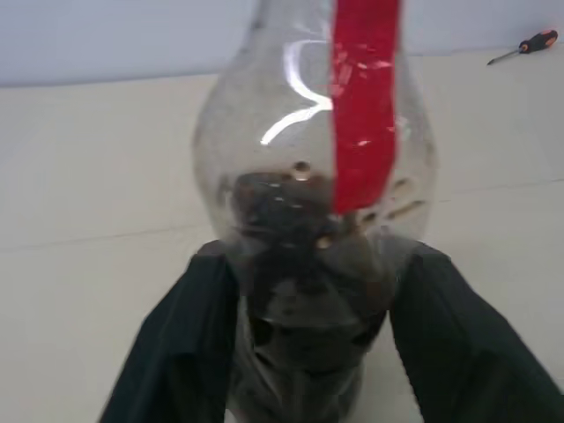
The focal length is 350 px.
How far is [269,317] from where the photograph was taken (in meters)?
0.073

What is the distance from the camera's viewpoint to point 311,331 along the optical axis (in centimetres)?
7.4

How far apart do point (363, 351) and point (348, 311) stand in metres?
0.014

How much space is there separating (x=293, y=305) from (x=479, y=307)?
0.036 meters

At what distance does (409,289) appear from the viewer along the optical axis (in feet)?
0.243

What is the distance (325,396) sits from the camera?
3.29 inches

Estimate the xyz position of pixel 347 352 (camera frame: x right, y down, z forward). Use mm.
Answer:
(15, 32, 78)

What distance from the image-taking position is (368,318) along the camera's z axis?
0.074 metres

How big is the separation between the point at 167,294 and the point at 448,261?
61 mm

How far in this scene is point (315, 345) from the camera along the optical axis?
7.6cm

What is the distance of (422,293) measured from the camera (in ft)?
0.232

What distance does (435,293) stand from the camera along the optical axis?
0.225 feet

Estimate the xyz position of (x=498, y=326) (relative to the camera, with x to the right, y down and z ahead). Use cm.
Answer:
(4.1, 2.1, 6.4)

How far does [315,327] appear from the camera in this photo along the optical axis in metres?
0.073

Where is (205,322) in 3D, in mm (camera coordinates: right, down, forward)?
(-14, 20, 63)

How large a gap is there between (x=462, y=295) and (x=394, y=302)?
1.4cm
